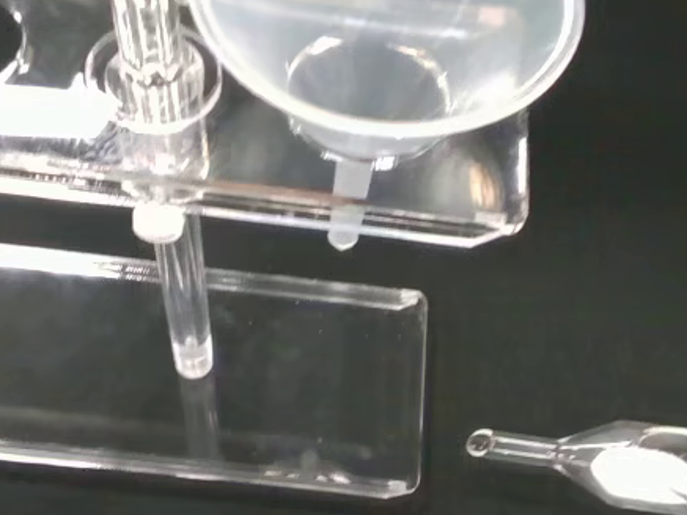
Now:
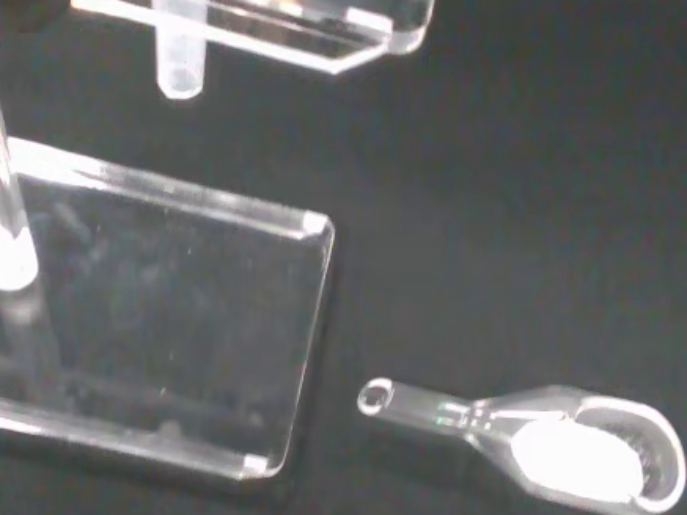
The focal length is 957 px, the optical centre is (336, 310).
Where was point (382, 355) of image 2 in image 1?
[480, 401]
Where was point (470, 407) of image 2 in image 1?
[556, 444]
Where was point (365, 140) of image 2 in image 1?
hidden
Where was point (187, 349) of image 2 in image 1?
[329, 409]
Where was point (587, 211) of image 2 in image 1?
[630, 271]
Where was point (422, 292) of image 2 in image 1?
[505, 349]
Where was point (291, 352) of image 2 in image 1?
[409, 405]
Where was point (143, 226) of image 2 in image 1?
[283, 315]
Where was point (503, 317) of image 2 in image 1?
[572, 363]
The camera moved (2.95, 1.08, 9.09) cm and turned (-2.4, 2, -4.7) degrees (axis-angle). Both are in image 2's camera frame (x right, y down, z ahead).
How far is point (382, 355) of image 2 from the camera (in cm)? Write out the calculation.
Match in image 1: (480, 401)
Lens distortion: small
Without the rotation = (480, 401) rotated by (2.4, -2, 4.7) degrees = (439, 370)
Parallax in x = 439 - 382 = 57 px
Pixels from centre = 439 - 336 = 103 px
Depth = (focal length × move right - pixels from centre × move ahead) / parallax = (957 × 2.95 - 103 × 9.09) / 57 = (2823.15 - 936.27) / 57 = 1886.88 / 57 = 33.1 cm
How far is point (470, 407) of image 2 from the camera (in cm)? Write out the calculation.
Match in image 1: (556, 444)
Lens distortion: small
Without the rotation = (556, 444) rotated by (2.4, -2, 4.7) degrees = (510, 419)
Parallax in x = 510 - 470 = 40 px
Pixels from centre = 510 - 336 = 174 px
Depth = (focal length × move right - pixels from centre × move ahead) / parallax = (957 × 2.95 - 174 × 9.09) / 40 = (2823.15 - 1581.66) / 40 = 1241.49 / 40 = 31.0 cm
